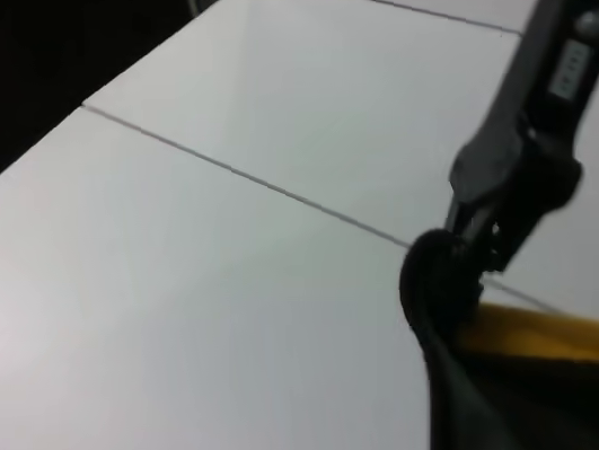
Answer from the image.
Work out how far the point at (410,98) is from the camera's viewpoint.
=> Roughly 79.0 cm
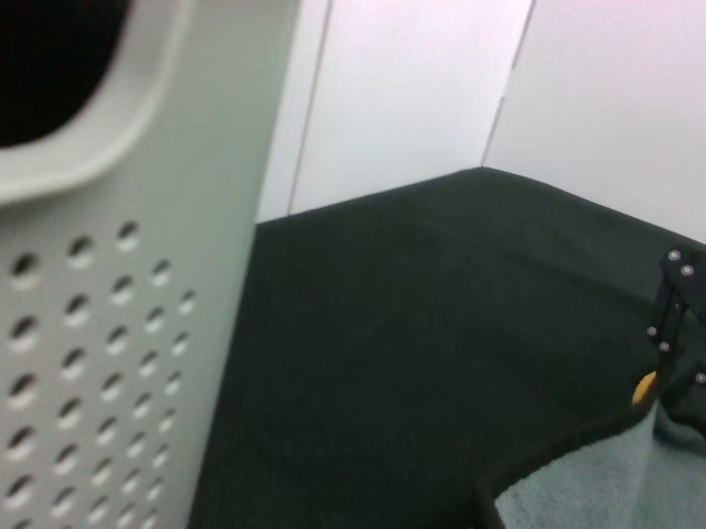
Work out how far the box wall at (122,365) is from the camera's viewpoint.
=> Roughly 12.7 cm
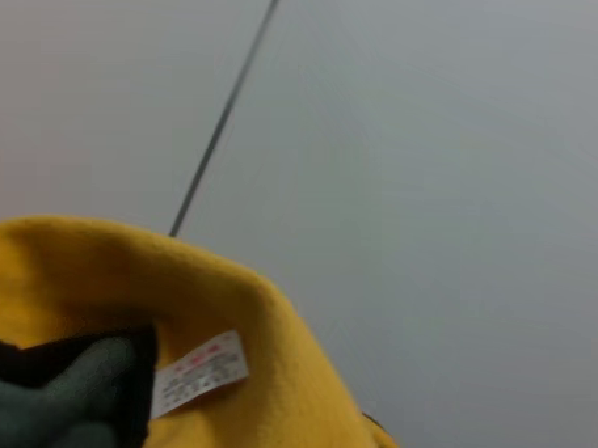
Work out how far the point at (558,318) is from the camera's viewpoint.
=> Roughly 58.0 cm
